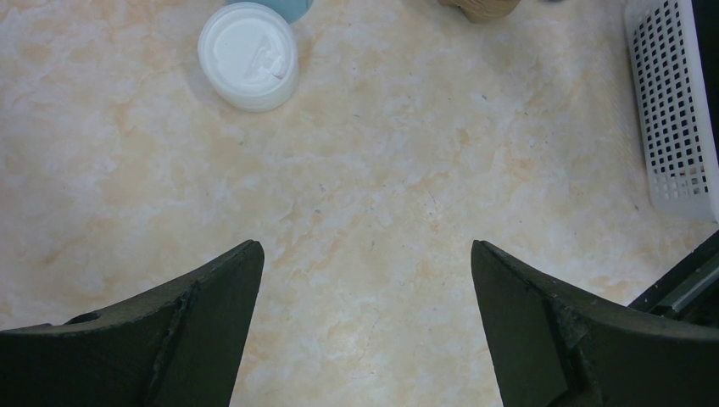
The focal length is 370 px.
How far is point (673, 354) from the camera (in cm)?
5.1
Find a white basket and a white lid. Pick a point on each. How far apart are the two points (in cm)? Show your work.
White basket: pixel (677, 136), depth ≈ 40.5 cm
White lid: pixel (246, 46), depth ≈ 35.1 cm
Difference across the image ≈ 47.0 cm
Depth difference = 40.5 - 35.1 = 5.4 cm
Total distance = √(difference across the image² + depth difference²) = √(47.0² + 5.4²) = 47.3 cm
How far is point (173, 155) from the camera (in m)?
0.379
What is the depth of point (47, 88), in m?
0.368
